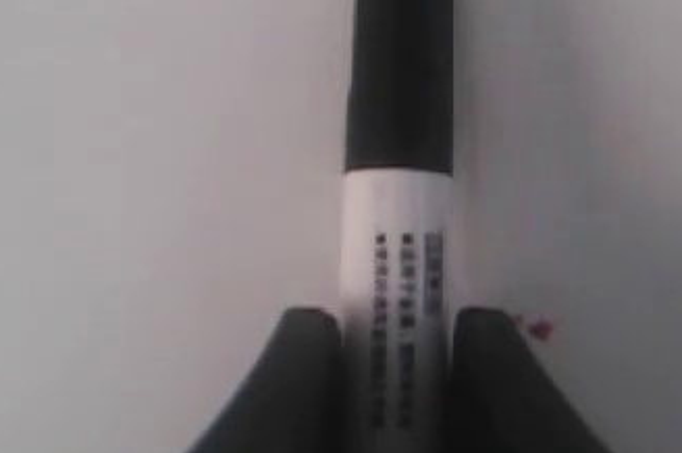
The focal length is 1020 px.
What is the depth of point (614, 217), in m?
0.151
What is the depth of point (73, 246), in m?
0.147
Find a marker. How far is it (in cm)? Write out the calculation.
Position in the image: (398, 131)
Edges: (342, 278), (444, 281)
Apparent size = √((444 − 342)² + (281 − 278)²) = 102 px
Physical size ≈ 1.1 cm
Distance = focal length × physical size ÷ apparent size = 1020 × 1.1 ÷ 102 = 11.0 cm
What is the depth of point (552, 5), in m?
0.157
